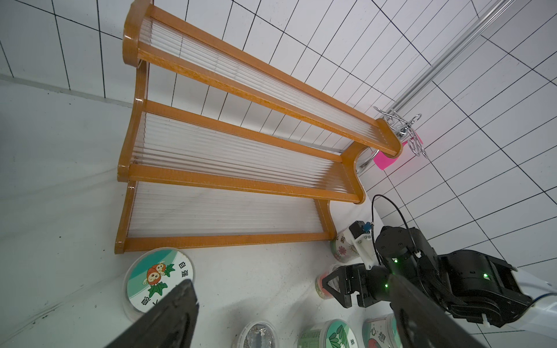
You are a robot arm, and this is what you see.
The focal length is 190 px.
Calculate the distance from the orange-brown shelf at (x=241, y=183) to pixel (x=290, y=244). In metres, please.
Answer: 0.250
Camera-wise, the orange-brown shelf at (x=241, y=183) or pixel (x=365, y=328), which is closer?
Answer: orange-brown shelf at (x=241, y=183)
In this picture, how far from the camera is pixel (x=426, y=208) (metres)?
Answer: 0.734
